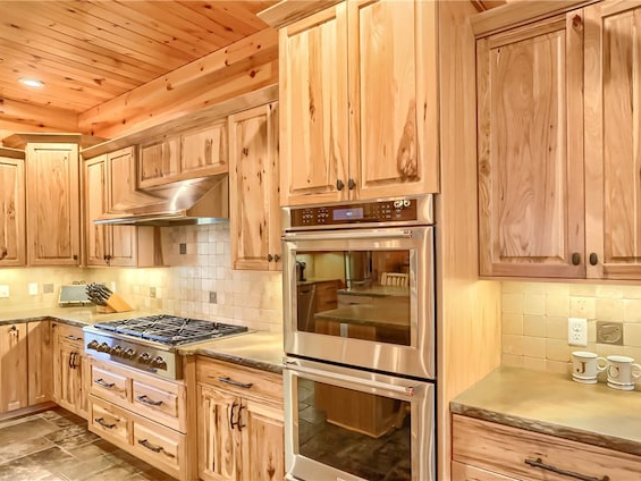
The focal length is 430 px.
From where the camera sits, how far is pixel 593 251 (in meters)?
1.56

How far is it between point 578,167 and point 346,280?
1003 millimetres

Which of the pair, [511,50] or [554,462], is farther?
[511,50]

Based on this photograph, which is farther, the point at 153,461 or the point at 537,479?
the point at 153,461

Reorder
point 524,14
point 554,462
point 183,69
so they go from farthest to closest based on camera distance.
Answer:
point 183,69 > point 524,14 > point 554,462

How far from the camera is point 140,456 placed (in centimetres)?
287

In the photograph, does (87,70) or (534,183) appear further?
(87,70)

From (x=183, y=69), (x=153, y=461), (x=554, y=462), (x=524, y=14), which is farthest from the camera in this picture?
(x=183, y=69)

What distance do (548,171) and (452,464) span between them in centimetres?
120

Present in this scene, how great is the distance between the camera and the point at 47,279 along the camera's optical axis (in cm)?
443

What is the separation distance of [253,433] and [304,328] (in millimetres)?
722

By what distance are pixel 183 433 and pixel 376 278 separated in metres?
1.63

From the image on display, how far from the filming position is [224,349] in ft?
7.95

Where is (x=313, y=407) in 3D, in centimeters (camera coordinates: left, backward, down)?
(3, -196, 77)

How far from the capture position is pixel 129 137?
343 centimetres

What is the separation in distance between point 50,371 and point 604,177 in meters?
4.48

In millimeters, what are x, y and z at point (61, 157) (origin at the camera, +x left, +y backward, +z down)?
(2448, -4118, -790)

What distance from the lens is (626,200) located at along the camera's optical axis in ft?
4.94

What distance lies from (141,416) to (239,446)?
0.90m

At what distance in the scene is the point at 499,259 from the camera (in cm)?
178

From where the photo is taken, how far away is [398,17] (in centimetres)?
167

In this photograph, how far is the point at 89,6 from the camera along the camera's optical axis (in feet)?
8.52

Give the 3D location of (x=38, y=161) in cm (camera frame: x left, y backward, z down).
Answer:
(263, -406, -74)
